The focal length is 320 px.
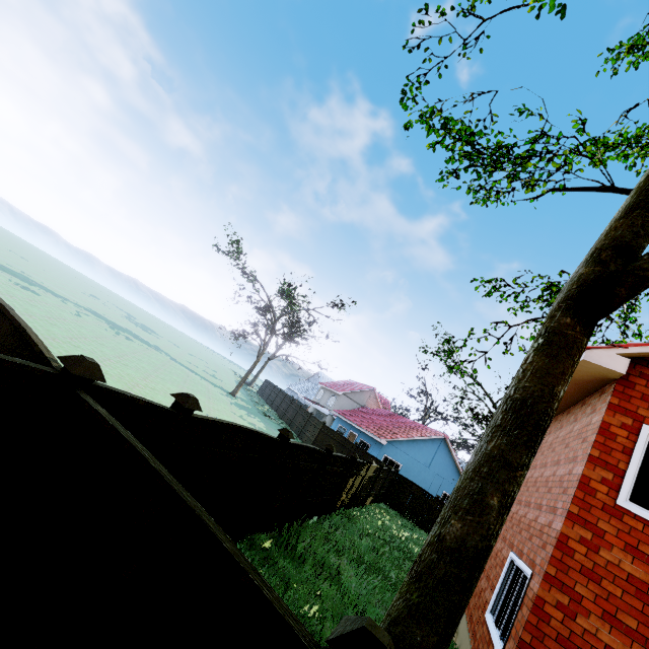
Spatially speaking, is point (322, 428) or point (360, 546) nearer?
point (360, 546)

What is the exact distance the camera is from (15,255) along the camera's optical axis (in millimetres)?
35156

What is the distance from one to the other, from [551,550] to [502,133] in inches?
357

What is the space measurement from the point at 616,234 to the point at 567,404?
530 centimetres

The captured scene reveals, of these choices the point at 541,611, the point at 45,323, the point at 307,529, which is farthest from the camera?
the point at 45,323

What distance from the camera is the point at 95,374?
9.57 feet

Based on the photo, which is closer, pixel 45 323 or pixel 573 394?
pixel 573 394

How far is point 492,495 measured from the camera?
3693 millimetres

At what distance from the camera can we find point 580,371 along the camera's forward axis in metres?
6.25

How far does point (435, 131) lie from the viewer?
7348 mm

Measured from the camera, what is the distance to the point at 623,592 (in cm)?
470

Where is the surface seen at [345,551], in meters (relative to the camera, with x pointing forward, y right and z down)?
(9.90, 0.63, 6.91)

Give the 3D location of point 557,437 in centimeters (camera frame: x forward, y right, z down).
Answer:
(787, 564, 274)

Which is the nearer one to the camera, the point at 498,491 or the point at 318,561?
the point at 498,491

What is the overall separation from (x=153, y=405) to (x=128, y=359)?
16.7 metres

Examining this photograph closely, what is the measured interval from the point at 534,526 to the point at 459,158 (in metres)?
8.19

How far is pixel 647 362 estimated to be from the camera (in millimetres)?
5766

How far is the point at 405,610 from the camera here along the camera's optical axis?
365cm

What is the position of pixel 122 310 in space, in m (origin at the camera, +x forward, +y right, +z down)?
(49.00, -30.55, -2.07)

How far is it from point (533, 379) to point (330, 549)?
796cm

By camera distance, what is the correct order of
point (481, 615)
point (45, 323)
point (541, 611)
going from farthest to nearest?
point (45, 323)
point (481, 615)
point (541, 611)

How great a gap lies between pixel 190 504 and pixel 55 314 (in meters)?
20.6

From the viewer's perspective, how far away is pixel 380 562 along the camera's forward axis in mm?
10242
